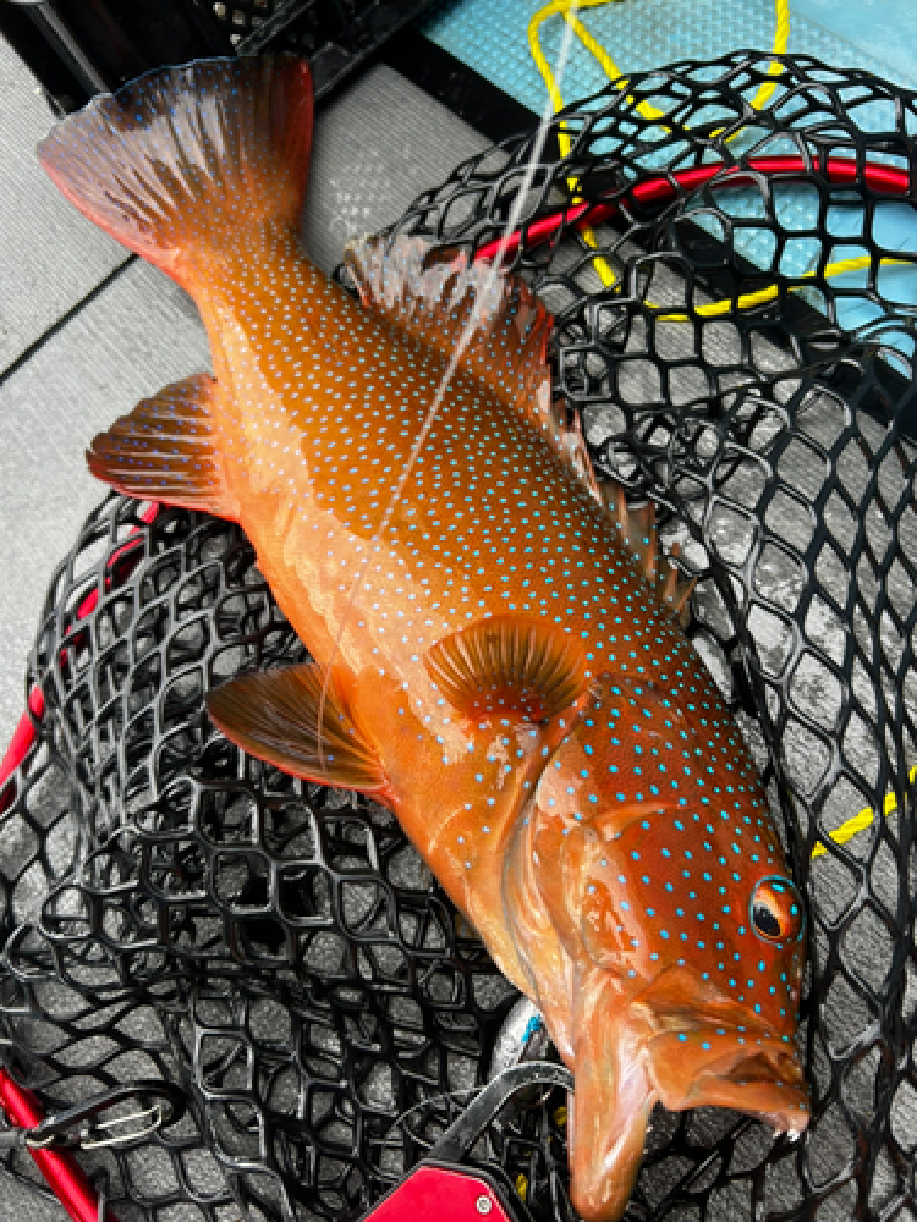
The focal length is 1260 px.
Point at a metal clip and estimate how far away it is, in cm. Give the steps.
Position in the image: (111, 1127)
Edges: (23, 1142), (184, 1098)
Span in the image = sqrt((184 - 23)**2 + (1142 - 1098)**2) = 167 px
Real span ~ 7.3 cm
Depth = focal length * real span / span in the image = 1260 * 7.3 / 167 = 55.1 cm
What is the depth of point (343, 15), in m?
0.790
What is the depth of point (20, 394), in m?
0.757
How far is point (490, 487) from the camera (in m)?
0.538
